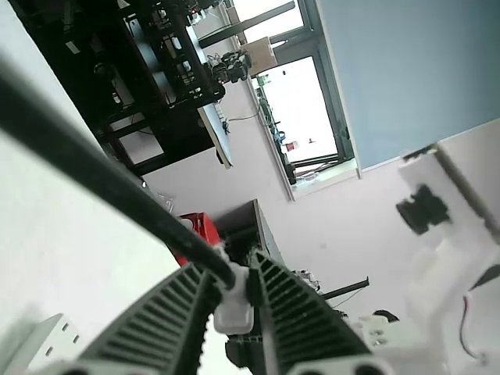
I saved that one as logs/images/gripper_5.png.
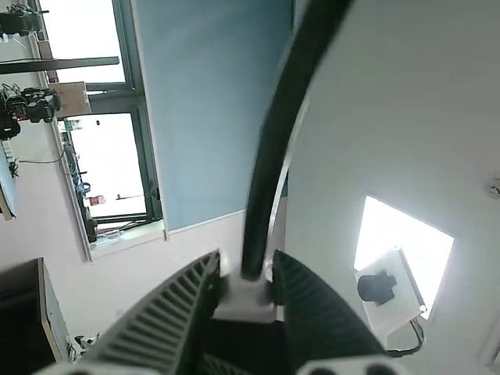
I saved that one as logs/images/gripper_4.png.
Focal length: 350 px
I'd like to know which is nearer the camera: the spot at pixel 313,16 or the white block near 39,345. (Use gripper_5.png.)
The white block near 39,345, by the look of it.

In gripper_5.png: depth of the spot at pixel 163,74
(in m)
I'd estimate 1.28 meters.

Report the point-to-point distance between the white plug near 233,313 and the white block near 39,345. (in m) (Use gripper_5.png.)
It comes to 0.18 meters.

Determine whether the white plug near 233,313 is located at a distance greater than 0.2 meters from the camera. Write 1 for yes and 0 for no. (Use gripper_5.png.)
0

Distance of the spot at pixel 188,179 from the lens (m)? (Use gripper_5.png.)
2.18 meters from the camera.

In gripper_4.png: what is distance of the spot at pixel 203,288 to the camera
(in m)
That's 0.10 meters.

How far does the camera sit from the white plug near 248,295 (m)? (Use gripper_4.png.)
0.11 meters or so.

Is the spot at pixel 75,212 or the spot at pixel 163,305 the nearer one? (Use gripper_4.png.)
Should be the spot at pixel 163,305.

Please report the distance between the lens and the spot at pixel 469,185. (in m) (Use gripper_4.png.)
0.94 meters or so.

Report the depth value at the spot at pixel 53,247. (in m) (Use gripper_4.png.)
About 1.97 meters.

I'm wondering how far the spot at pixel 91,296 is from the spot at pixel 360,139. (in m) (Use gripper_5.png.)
I get 2.01 meters.

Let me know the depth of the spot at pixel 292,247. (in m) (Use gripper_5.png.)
The camera is 2.47 meters from the spot at pixel 292,247.

